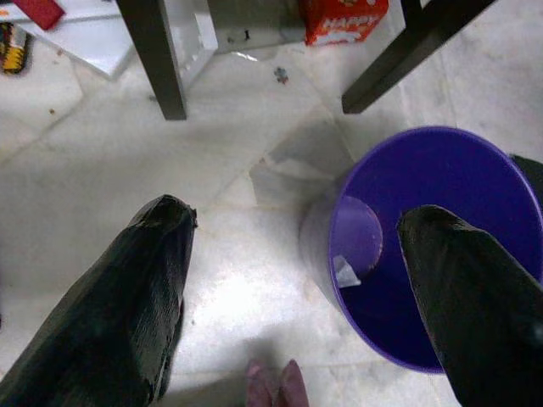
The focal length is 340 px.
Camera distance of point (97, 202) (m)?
0.593
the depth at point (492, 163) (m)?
0.420
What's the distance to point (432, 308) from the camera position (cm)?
8.4
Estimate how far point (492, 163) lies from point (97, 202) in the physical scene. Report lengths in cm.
59.5
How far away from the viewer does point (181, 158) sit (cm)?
63.1
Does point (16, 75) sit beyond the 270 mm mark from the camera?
yep
